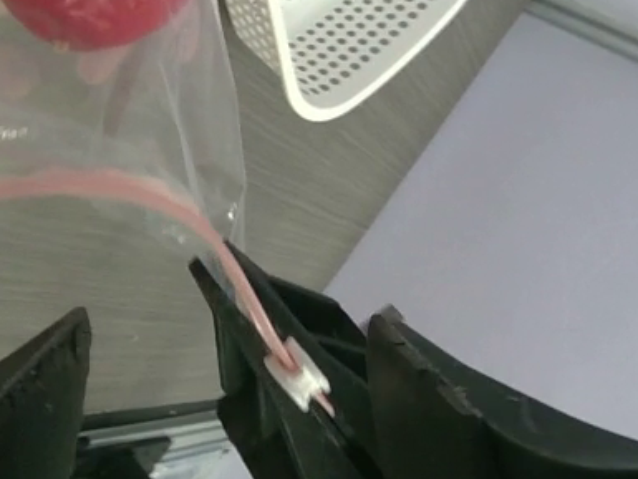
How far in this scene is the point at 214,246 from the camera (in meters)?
0.180

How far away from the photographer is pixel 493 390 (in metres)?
0.098

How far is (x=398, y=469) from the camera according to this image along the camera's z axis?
0.122 m

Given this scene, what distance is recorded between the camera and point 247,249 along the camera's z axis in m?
0.690

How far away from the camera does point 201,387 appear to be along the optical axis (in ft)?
2.643

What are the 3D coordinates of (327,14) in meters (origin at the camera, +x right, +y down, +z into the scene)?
(0.006, -0.182, 0.526)

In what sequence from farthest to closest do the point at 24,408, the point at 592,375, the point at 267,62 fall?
the point at 592,375, the point at 267,62, the point at 24,408

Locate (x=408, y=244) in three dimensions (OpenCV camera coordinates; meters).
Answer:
(0.124, 0.007, 0.940)

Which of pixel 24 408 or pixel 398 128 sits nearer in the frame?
pixel 24 408

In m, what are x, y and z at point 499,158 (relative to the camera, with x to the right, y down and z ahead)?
(0.244, -0.111, 0.915)

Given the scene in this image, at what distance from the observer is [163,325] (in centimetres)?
64.7

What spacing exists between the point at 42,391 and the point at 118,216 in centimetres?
41.1

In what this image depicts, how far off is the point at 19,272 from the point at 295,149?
0.978 feet

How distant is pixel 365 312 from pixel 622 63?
47.0cm

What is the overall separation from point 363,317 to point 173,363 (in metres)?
0.325

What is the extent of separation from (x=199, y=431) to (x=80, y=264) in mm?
463

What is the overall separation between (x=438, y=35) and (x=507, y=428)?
0.715m

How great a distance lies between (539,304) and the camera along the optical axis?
0.870 metres

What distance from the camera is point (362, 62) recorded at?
0.510 meters

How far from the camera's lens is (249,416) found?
0.230 meters

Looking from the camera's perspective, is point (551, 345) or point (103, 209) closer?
point (103, 209)

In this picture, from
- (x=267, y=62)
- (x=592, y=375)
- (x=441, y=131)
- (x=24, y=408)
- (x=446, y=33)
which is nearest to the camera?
(x=24, y=408)

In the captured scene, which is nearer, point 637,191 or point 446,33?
point 446,33
